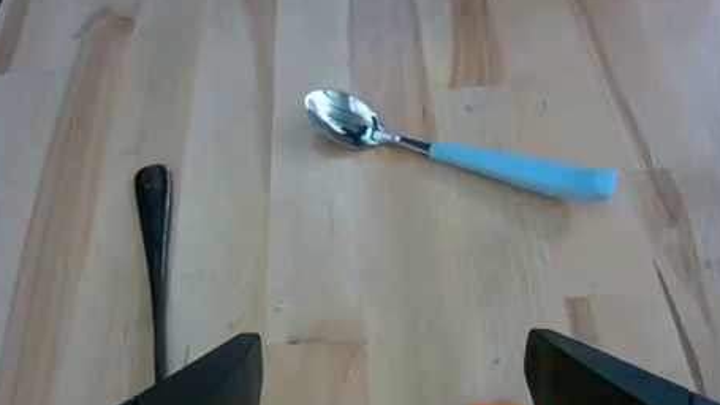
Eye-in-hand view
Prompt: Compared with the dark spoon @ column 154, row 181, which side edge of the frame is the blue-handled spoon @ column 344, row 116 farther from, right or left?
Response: left

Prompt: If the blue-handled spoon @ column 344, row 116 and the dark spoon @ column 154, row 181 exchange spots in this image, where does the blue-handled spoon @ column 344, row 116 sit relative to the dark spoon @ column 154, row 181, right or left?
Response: left

